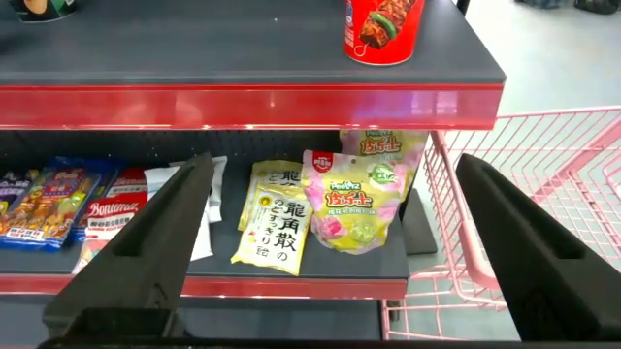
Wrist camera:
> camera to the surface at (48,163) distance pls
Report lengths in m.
0.785 metres
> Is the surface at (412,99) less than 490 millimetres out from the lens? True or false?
True
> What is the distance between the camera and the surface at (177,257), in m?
0.090 metres
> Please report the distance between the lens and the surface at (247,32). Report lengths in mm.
346 millimetres
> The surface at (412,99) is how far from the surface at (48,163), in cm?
90.0 centimetres
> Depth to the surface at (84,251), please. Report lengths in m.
0.612 metres
